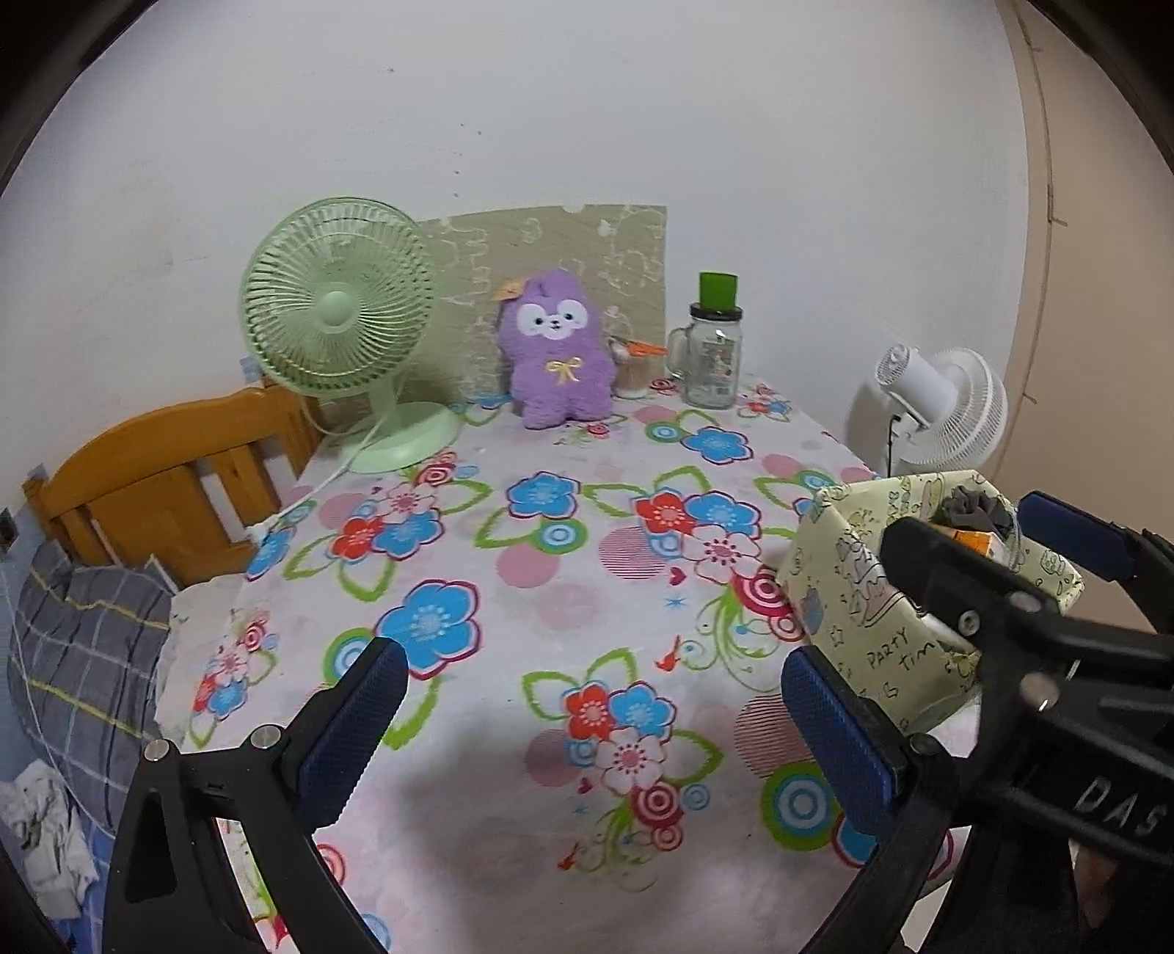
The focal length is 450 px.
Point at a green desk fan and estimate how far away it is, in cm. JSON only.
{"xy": [336, 289], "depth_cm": 33.7}
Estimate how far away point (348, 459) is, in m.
0.503
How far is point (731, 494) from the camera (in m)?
0.436
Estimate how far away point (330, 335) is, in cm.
36.0
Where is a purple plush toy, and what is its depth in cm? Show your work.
Location: (552, 332)
Endpoints: (510, 360), (601, 338)
Span in pixels = √((601 − 510)² + (360 − 338)²) = 94 px
True span ≈ 12.1 cm
Distance from the camera = focal length × true span ÷ span in pixels = 450 × 12.1 ÷ 94 = 57.9 cm
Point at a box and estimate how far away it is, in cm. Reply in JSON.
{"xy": [894, 654], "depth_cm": 18.9}
